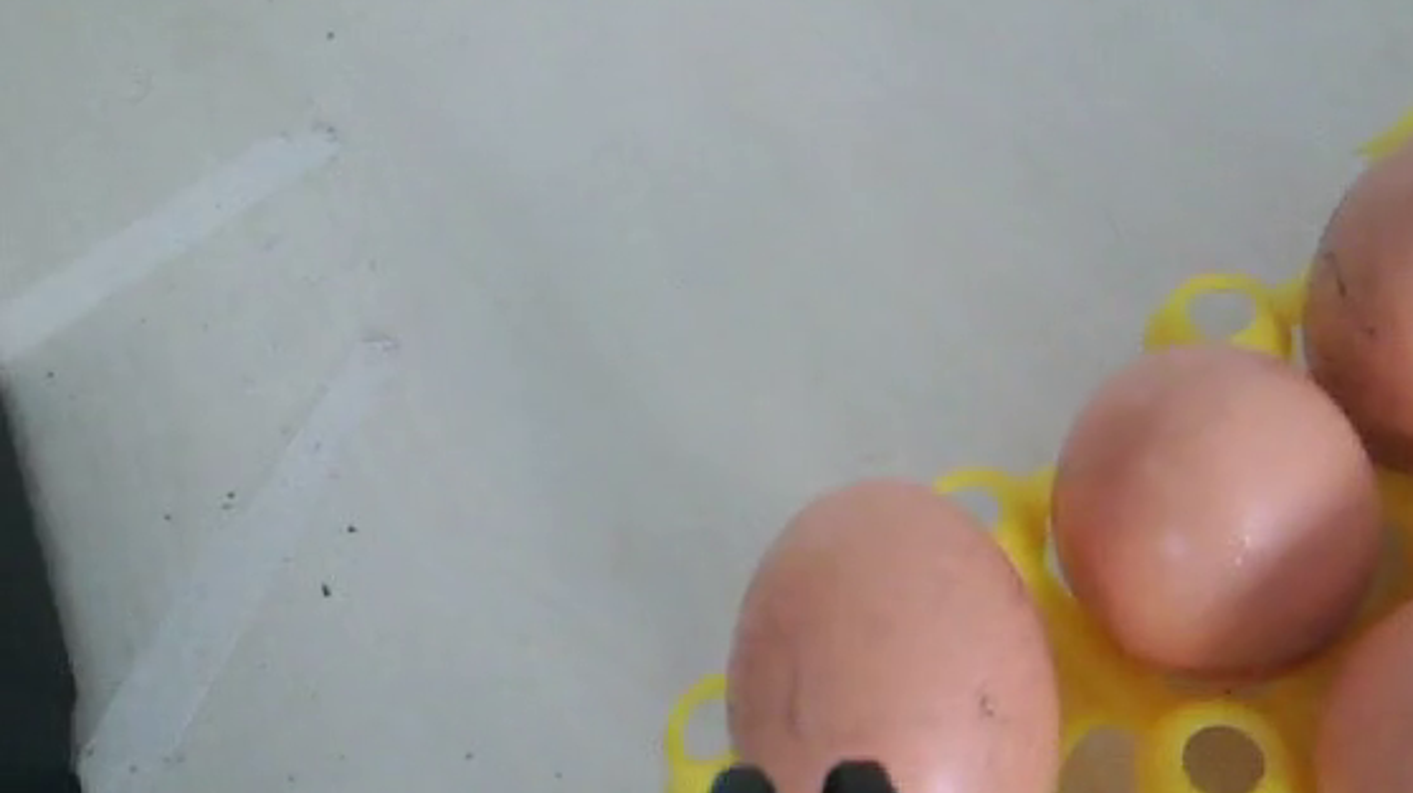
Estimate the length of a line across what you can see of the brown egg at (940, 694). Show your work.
Actual span ~ 3.9 cm
Edge pixels: (728, 694), (1057, 694)
Span in the image = 1057 - 728 = 329 px
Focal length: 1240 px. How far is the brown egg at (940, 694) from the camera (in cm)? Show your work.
Distance = focal length * actual span / span in the image = 1240 * 3.9 / 329 = 14.7 cm
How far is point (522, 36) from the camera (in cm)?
31.8
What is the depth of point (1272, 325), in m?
0.181
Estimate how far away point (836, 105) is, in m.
0.286
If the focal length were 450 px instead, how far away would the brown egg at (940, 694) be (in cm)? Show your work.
Distance = focal length * actual span / span in the image = 450 * 3.9 / 329 = 5.3 cm
